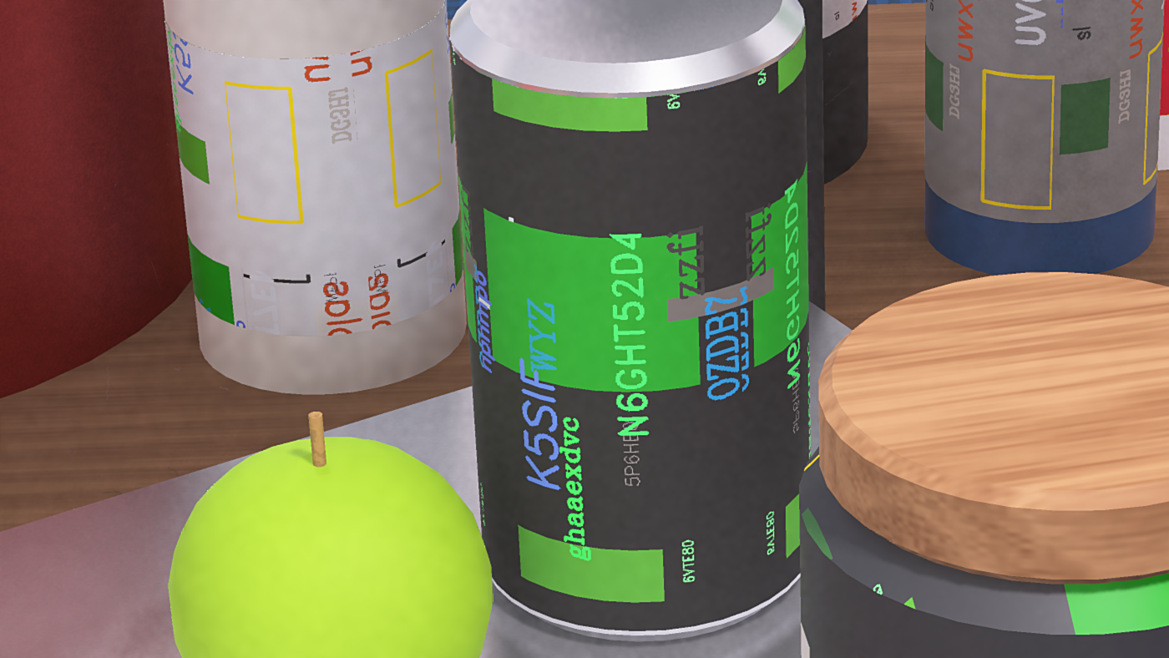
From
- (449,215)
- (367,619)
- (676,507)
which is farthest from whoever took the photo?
(449,215)

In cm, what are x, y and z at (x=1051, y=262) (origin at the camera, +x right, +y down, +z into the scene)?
(11.1, -1.6, 80.9)

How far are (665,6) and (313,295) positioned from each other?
16.3 centimetres

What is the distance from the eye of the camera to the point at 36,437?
0.763m

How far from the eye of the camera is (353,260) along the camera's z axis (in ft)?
2.495

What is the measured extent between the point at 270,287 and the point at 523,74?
0.169 metres

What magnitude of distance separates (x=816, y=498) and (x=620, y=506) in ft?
0.482

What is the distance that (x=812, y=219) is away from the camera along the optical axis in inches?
30.65

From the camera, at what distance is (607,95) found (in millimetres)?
605

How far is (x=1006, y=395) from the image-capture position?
0.488m

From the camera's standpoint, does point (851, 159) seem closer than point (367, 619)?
No

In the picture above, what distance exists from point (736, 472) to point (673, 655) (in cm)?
3.9

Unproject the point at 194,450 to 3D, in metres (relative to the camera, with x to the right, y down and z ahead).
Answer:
(-0.086, 0.027, 0.754)

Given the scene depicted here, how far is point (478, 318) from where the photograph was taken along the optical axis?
648 millimetres

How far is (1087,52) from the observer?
78.4 centimetres

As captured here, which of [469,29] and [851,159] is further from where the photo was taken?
[851,159]

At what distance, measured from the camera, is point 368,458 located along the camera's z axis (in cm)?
62.1
